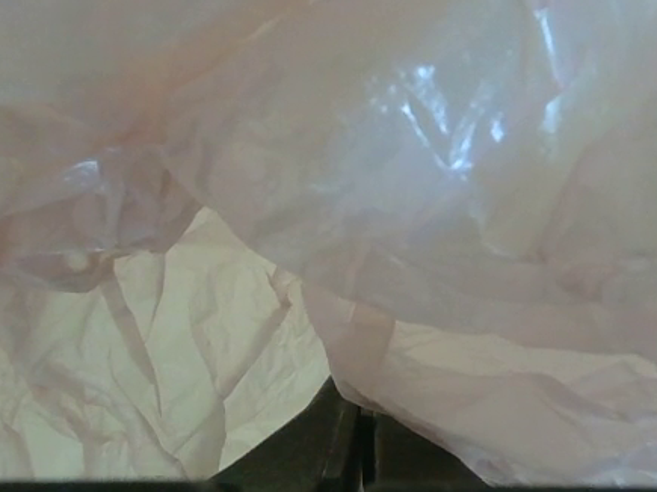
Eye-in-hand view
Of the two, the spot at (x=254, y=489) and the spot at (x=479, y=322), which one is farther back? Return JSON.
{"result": "spot at (x=479, y=322)"}
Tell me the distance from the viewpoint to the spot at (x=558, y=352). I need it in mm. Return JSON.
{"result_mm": 179}
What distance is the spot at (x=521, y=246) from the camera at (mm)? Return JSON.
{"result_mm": 177}
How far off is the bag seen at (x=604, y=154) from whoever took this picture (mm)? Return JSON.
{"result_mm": 171}
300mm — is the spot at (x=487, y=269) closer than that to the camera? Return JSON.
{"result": true}
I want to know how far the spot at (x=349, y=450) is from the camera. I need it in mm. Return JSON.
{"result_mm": 90}
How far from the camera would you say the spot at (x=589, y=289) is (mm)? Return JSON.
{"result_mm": 175}
